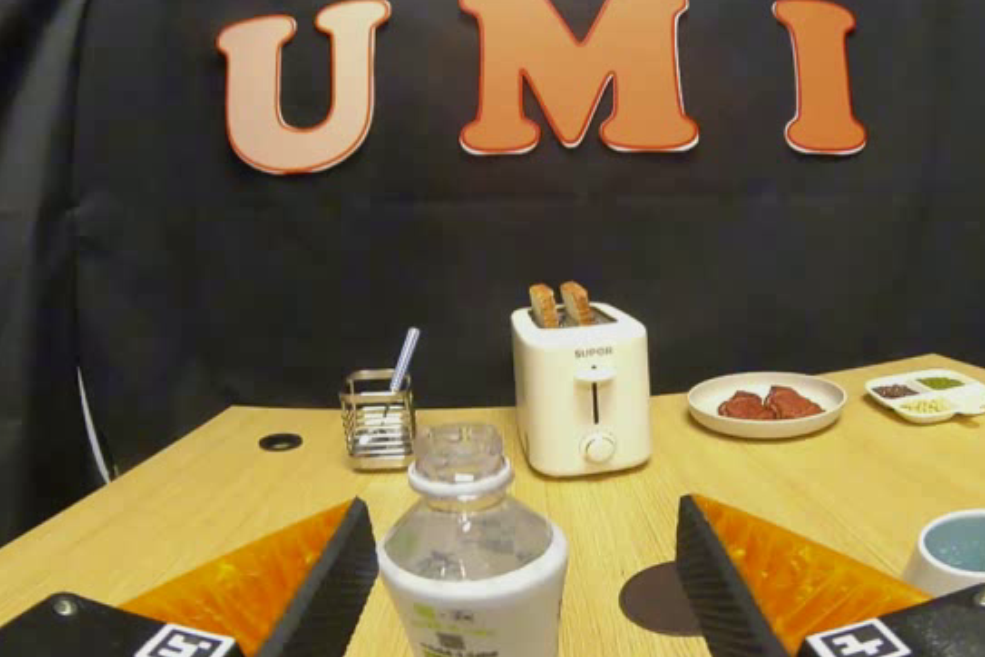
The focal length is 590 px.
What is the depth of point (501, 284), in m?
0.785
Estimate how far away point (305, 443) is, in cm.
57.4
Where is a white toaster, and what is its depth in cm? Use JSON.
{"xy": [583, 369], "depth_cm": 50.0}
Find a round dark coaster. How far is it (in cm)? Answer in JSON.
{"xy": [655, 605], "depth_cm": 30.5}
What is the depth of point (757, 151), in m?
0.792
